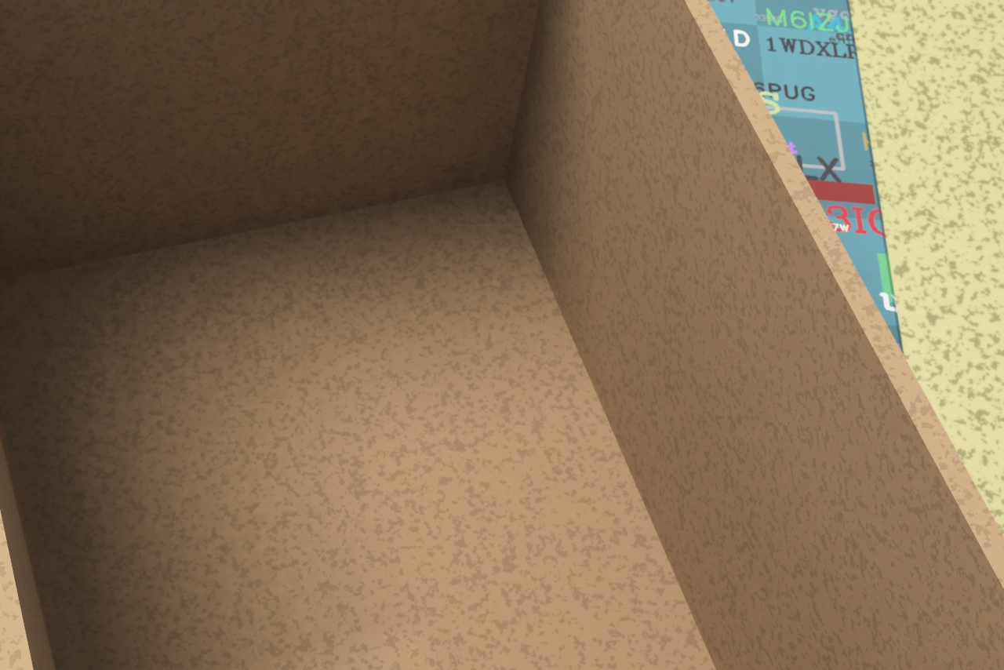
Q: how far away is the surface at (835, 171) from the camera in this shot
A: 61.3 cm
Q: How far is the surface at (715, 39) from where the picture was taken?
A: 40.5 cm
Q: which is deeper the surface at (1002, 72) or the surface at (255, 154)
A: the surface at (1002, 72)
Q: Depth reading at the surface at (75, 102)?
A: 47.9 cm
Q: how far is it the surface at (1002, 72) to the surface at (255, 154)
A: 121.2 cm
Q: How far off is the surface at (174, 155) from whoever took this picture?
A: 51.4 cm
Q: how far apart the surface at (174, 155) and the surface at (715, 39)
A: 19.3 cm
